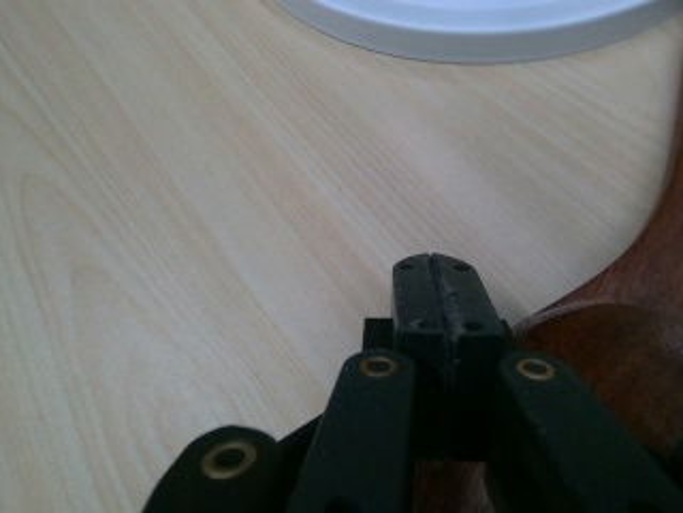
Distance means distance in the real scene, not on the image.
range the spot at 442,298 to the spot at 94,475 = 10.2 cm
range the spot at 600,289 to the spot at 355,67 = 10.8 cm
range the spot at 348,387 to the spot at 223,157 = 10.8 cm
